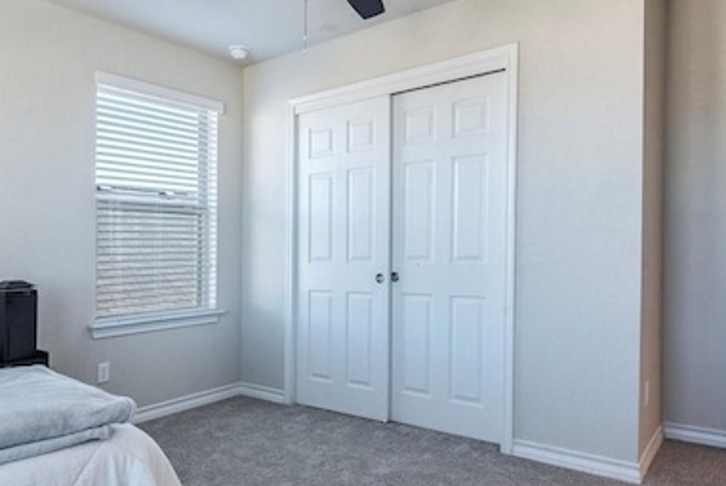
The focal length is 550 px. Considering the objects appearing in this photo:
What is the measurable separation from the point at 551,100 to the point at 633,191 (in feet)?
2.07

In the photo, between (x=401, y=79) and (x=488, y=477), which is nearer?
(x=488, y=477)

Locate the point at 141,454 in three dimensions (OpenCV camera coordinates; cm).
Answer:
(-54, 52, 129)

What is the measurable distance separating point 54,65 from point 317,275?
205 cm

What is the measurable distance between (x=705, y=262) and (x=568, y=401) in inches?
47.3

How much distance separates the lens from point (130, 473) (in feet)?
4.08

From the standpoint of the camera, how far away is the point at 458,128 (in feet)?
10.8

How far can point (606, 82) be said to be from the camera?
2.73 meters

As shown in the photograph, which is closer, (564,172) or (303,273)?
(564,172)

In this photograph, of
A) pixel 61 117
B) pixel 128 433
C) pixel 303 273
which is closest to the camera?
pixel 128 433

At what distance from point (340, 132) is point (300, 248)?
0.87 meters

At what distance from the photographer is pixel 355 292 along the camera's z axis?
3.65m

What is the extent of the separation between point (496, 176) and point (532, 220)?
1.16 feet

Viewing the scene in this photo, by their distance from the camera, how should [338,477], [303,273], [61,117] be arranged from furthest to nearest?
[303,273] > [61,117] > [338,477]

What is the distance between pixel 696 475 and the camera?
2675 millimetres

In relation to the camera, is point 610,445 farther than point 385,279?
No

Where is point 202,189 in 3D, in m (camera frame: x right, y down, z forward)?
(-1.18, -0.39, 3.98)

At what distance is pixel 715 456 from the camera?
2.94m

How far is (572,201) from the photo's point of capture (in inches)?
111

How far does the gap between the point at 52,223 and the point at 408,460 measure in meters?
2.41

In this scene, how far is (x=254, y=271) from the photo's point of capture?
4124 mm

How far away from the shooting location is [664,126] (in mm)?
3248

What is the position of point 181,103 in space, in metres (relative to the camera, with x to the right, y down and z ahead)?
(-1.27, -0.96, 3.79)
